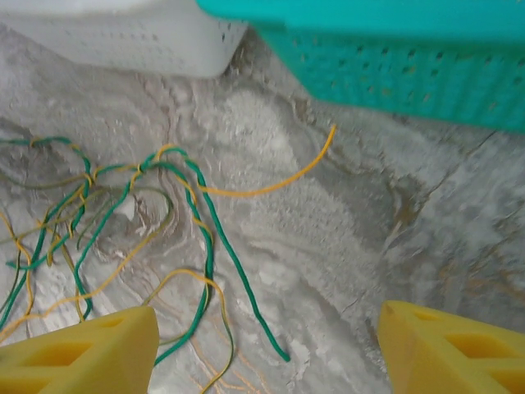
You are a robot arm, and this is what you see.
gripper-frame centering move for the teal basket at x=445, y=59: right by 2.8 in; up by 2.7 in
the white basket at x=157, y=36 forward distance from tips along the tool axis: 6.2 in
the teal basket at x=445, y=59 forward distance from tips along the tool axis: 2.7 in
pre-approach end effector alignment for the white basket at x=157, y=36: left by 2.7 in; up by 3.1 in
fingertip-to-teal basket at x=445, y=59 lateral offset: right by 2.8 in
